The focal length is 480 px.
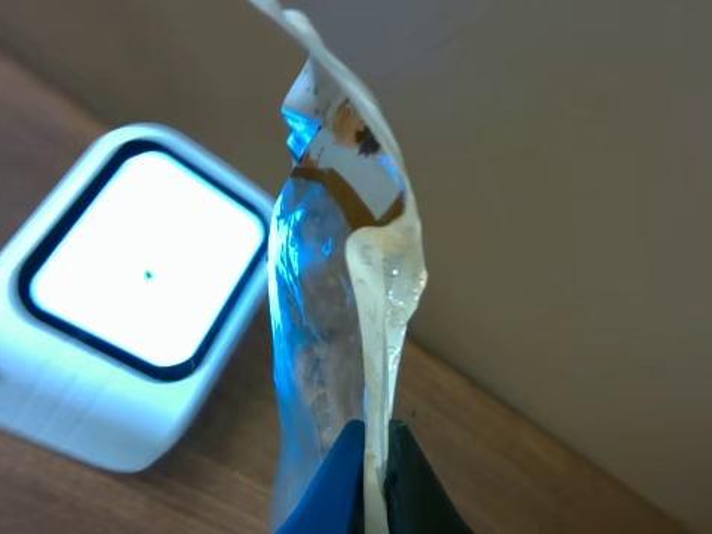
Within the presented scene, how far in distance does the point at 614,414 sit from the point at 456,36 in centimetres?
32.4

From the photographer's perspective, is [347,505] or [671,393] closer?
[347,505]

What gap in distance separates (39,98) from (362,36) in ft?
0.644

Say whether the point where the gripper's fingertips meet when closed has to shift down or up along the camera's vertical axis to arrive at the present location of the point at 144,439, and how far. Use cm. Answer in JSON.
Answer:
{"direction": "down", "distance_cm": 3.4}

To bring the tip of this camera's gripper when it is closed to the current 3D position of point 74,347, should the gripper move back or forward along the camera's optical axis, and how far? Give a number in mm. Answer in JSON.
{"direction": "forward", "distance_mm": 85}

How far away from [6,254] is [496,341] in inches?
11.76

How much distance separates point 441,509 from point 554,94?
0.675ft

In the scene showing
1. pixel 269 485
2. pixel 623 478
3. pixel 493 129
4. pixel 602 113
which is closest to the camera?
pixel 602 113

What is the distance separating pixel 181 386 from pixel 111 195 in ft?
0.267

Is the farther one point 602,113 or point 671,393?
point 671,393

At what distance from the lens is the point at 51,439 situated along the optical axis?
0.677 feet

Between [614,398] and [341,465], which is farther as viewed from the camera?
[614,398]

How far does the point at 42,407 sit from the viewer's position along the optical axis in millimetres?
186

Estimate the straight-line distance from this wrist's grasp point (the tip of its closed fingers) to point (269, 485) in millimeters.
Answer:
194

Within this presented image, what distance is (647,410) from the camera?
0.364 metres

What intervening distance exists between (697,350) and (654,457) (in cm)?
16.1

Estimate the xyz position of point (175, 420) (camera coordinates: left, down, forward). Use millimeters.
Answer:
(71, 61, 193)

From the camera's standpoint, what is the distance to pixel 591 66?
20.2 cm

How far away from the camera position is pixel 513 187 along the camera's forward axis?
0.257m

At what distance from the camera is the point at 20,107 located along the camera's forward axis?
0.900 feet

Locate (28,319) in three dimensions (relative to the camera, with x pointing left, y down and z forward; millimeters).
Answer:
(116, 19, 175)

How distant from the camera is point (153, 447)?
0.197 metres

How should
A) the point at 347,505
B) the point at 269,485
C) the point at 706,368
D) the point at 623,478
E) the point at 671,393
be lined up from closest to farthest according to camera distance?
the point at 347,505 < the point at 269,485 < the point at 706,368 < the point at 671,393 < the point at 623,478

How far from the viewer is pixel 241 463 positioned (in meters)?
0.258

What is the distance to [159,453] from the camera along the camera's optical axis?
0.656 ft

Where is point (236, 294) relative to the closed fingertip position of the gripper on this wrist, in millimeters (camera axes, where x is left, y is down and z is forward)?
(56, -23, 118)

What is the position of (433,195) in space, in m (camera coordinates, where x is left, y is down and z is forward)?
(-0.045, -0.042, 0.277)
